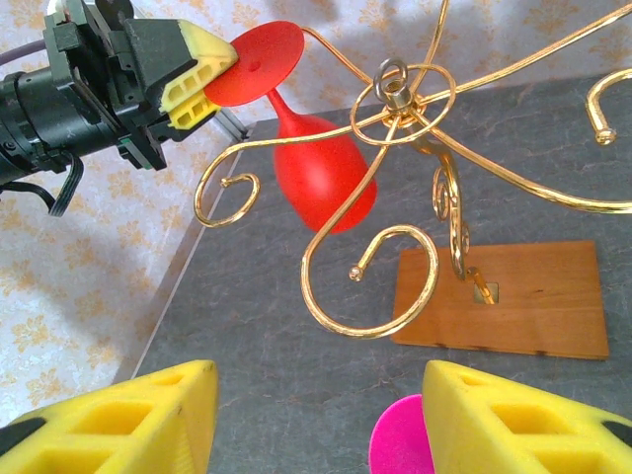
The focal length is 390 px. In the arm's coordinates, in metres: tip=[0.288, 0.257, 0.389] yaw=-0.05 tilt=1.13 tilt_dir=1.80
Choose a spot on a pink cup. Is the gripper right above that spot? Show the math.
Pink cup: pixel (398, 446)
Where the gripper would land: (519, 466)
Gap right in the image ≈ -0.067 m
Gap up in the image ≈ 0.009 m
Image right, in the arm's axes = (cos(yaw), sin(yaw)) = (cos(-0.05), sin(-0.05)) = (0.999, -0.050)
Image up, in the arm's axes = (-sin(yaw), cos(yaw)) = (0.050, 0.999)
Move = gap right · image right + gap up · image up = -0.067 · (0.999, -0.050) + 0.009 · (0.050, 0.999) = (-0.066, 0.012) m
Target = tip + move = (0.288, 0.257) + (-0.066, 0.012) = (0.222, 0.269) m
Distance to move = √((-0.066)² + 0.012²) = 0.067 m
Lined up (within 0.02 m)? 0.067 ≥ 0.02, so no
